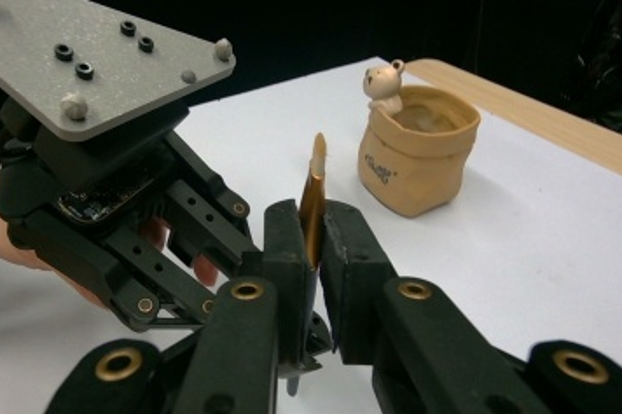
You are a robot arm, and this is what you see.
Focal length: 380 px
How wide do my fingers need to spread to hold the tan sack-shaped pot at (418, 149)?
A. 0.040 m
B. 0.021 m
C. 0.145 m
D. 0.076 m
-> D.
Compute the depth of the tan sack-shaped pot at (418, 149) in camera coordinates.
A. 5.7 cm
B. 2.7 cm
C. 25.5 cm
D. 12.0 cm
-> C.
